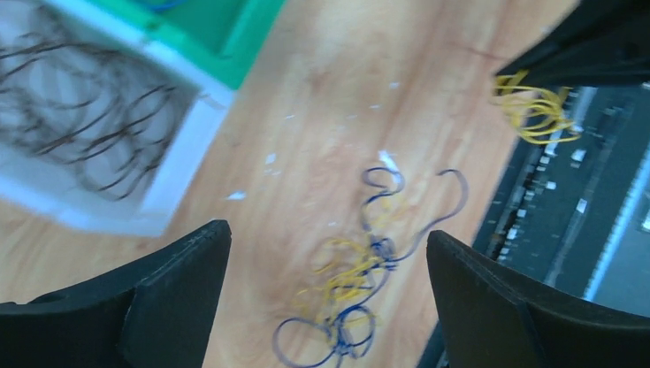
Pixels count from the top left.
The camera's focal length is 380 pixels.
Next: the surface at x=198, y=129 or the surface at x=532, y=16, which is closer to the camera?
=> the surface at x=198, y=129
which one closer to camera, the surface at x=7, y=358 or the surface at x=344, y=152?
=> the surface at x=7, y=358
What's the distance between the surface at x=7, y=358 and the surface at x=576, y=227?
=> ~46.2 cm
